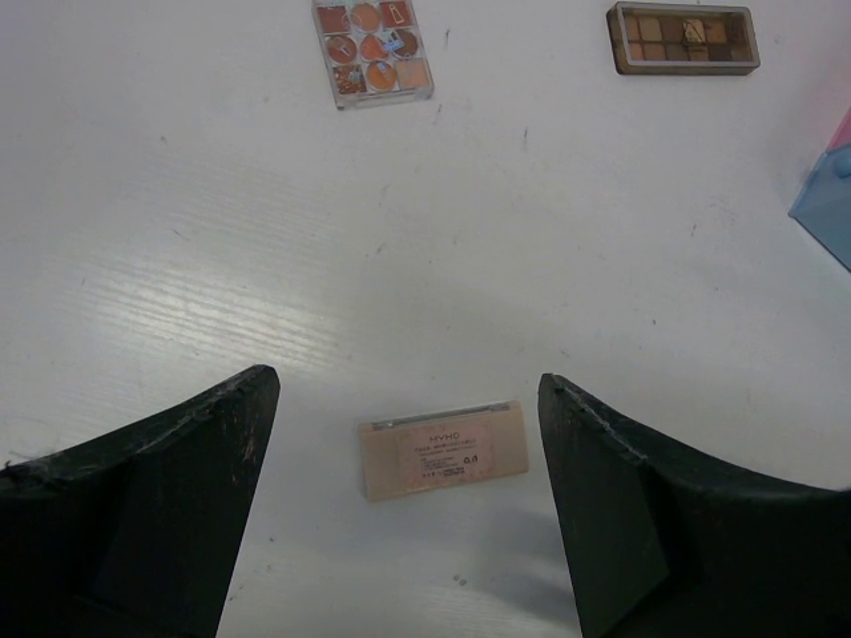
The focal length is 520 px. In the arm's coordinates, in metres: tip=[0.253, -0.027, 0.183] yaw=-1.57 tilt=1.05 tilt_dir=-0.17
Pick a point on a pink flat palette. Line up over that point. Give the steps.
Pink flat palette: at (442, 449)
Going straight down, the gripper lands at: (334, 390)
Error right in the picture ≈ 0.065 m
Error up in the picture ≈ -0.034 m
Picture right, in the arm's axes = (cos(yaw), sin(yaw)) = (cos(-1.57), sin(-1.57)) = (0.001, -1.000)
Picture up, in the arm's axes = (-sin(yaw), cos(yaw)) = (1.000, 0.001)
Move = error right · picture right + error up · picture up = 0.065 · (0.001, -1.000) + (-0.034) · (1.000, 0.001) = (-0.034, -0.065) m
Target = tip + move = (0.253, -0.027) + (-0.034, -0.065) = (0.219, -0.092) m
Length of the move = √((-0.034)² + (-0.065)²) = 0.073 m
Lined up before moving (within 0.02 m)? 0.073 ≥ 0.02, so no
